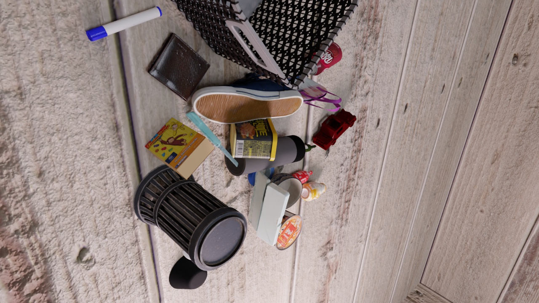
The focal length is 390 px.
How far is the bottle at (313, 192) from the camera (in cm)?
136.6
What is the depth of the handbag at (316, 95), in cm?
105.7
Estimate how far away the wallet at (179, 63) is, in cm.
81.3
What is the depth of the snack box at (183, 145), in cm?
82.7
